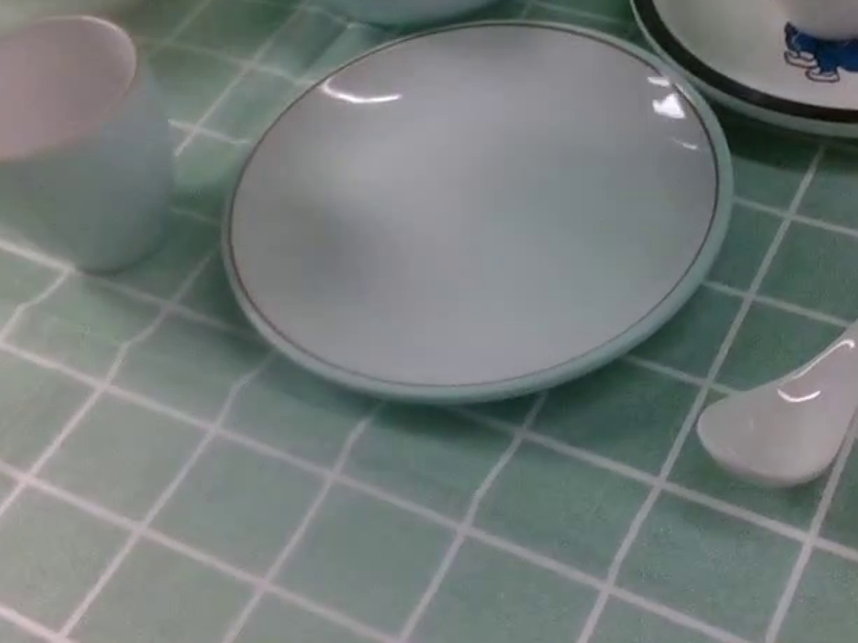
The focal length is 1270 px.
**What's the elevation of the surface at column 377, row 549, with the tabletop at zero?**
It's 0.0 centimetres up.

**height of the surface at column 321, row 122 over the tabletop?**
It's 1.6 centimetres up.

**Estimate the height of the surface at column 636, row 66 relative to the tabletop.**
Its height is 2.0 centimetres.

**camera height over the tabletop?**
The camera is at 34.4 centimetres.

